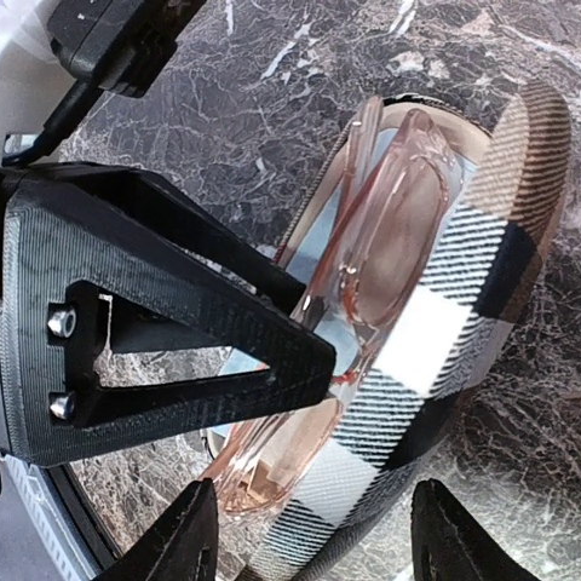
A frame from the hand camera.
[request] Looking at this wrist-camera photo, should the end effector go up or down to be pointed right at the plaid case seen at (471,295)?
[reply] up
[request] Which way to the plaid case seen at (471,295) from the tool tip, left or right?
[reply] right
